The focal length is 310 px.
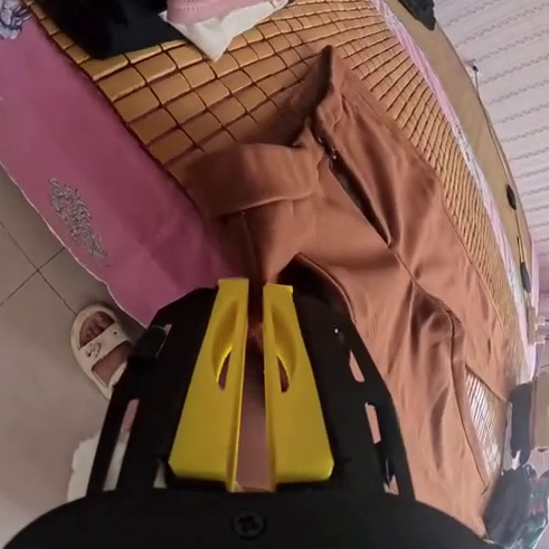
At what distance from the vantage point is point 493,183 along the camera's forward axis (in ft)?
3.319

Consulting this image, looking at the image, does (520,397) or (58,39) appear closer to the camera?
(58,39)

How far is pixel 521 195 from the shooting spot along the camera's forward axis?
1576mm

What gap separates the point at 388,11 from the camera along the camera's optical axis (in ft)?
2.222

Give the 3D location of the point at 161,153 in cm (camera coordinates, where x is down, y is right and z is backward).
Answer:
(-9.1, -8.5, -21.7)

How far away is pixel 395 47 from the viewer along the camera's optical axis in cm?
60.0

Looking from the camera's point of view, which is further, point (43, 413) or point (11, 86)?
point (43, 413)

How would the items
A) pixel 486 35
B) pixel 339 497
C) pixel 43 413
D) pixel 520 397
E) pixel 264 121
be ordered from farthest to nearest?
pixel 486 35 > pixel 520 397 > pixel 43 413 > pixel 264 121 > pixel 339 497

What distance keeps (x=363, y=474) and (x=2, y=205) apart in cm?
73.1

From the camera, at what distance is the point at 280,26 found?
1.090ft

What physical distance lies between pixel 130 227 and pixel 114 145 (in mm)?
66

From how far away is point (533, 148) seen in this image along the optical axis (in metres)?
1.360

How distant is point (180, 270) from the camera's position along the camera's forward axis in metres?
0.244

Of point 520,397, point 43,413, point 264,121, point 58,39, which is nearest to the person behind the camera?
point 58,39

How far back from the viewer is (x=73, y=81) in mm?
180

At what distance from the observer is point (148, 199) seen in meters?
0.221

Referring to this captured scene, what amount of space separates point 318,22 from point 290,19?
8.0 centimetres

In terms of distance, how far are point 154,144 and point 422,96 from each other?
69.1 centimetres

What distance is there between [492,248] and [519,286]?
47.6 centimetres

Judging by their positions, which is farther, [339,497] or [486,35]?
[486,35]

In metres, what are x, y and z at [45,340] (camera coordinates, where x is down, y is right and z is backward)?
(0.128, -0.446, -0.504)

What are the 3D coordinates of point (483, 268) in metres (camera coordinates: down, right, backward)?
(-0.015, 0.539, -0.707)

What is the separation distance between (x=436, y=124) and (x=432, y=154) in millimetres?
154
